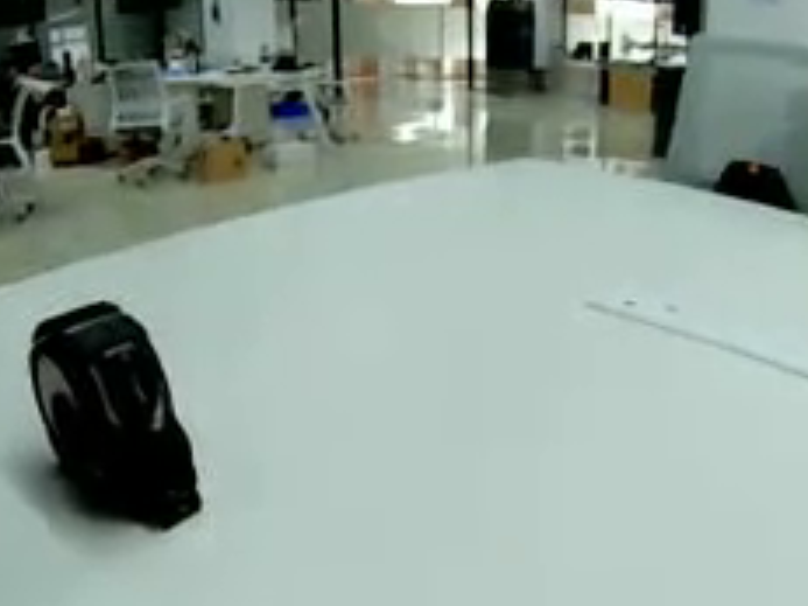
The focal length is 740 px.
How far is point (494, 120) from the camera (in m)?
4.424
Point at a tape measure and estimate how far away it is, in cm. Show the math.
Pixel: (117, 422)
Opposite edges: (72, 309), (147, 524)
Size in pixels = sqrt((147 - 72)^2 + (524 - 309)^2) = 228 px
Physical size: about 10.4 cm
Distance from the camera = focal length * physical size / size in pixels = 740 * 10.4 / 228 = 33.8 cm
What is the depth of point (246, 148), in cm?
444.1
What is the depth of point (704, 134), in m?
1.089
